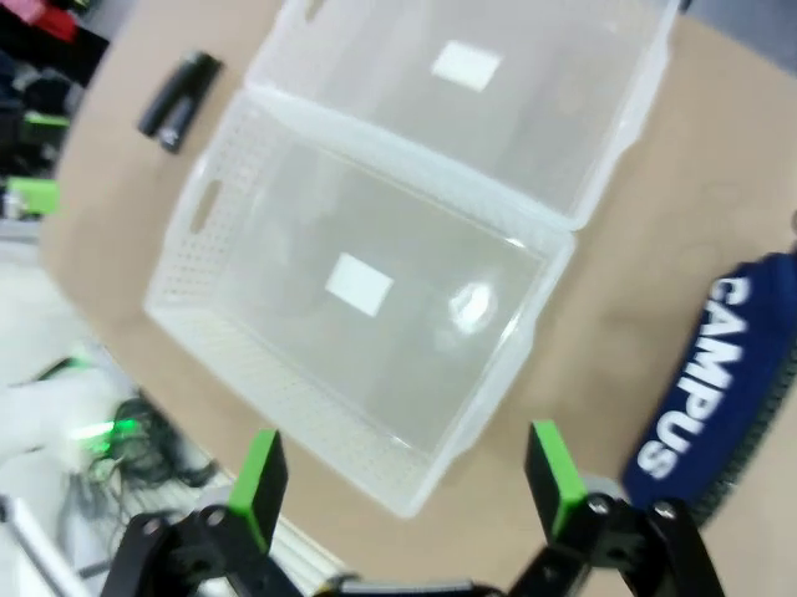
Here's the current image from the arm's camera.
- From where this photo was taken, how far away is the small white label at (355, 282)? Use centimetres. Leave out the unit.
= 37.2
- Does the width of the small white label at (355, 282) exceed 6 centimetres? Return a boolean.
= false
